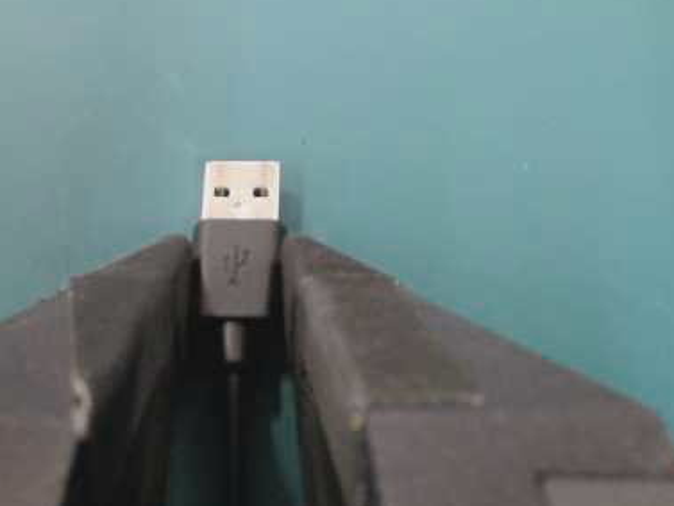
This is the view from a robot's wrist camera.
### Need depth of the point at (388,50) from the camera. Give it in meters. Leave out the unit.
0.175

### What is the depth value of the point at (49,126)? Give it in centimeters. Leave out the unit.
16.0

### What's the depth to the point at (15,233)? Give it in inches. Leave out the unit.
5.9

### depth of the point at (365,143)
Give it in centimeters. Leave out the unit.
16.6

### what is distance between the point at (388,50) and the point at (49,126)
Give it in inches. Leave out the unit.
2.0

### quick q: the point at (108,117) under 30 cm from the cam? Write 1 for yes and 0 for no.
1

